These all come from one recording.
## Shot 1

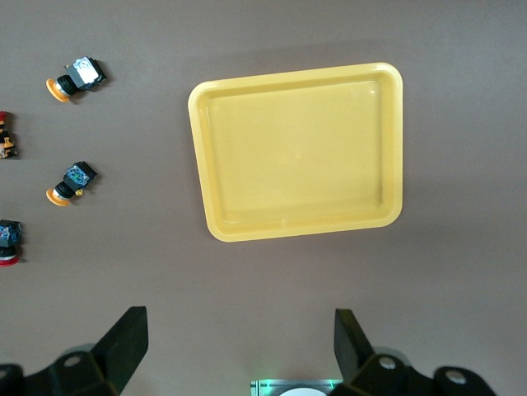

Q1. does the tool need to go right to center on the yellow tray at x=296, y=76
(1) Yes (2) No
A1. 1

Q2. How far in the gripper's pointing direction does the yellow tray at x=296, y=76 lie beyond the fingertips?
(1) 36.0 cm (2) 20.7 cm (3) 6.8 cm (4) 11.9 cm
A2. 1

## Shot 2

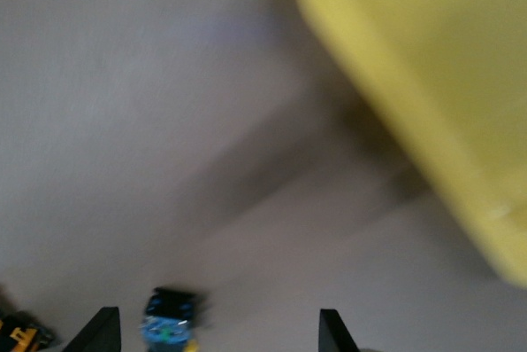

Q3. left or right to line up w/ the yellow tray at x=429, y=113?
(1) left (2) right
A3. 2

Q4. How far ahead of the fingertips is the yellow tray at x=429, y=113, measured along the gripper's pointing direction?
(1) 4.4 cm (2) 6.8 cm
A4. 1

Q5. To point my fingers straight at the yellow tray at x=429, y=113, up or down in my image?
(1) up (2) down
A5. 1

